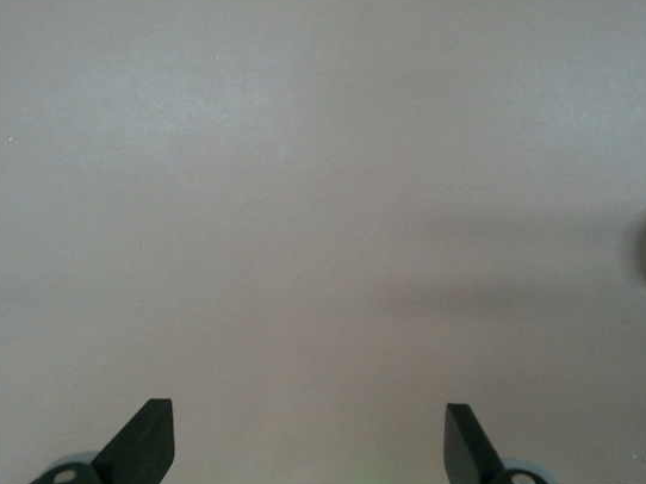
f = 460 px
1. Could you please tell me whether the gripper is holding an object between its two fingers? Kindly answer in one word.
No
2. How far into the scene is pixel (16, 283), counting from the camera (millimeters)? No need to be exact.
641 mm.
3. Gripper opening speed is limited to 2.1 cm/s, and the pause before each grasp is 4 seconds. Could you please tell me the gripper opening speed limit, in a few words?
2.1 cm/s
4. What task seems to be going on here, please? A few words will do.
Unclear; gripper over a bare surface
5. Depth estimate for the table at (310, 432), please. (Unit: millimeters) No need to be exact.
663 mm.
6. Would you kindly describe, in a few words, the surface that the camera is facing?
A plain, smooth greyish-beige surface
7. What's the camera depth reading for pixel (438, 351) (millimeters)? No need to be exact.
632 mm.
